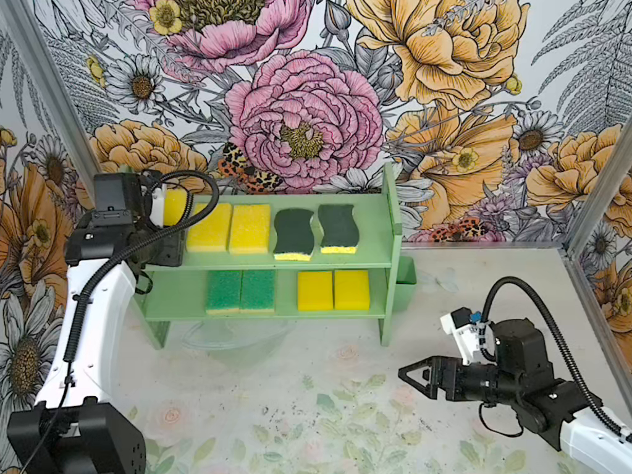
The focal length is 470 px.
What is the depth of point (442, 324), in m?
0.77
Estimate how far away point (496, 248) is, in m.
1.28
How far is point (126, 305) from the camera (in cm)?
55.9
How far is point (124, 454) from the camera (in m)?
0.47
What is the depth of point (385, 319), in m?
0.96
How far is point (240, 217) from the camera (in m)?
0.88
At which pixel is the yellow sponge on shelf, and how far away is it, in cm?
(351, 287), 96.2 cm
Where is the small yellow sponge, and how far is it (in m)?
(314, 287), 0.960 m
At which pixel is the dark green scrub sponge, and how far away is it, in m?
(340, 237), 0.846 m
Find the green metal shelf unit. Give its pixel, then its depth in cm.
(252, 258), 83.4 cm
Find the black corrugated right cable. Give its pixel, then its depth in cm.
(488, 316), 73.7 cm
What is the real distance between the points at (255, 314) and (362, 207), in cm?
30.2
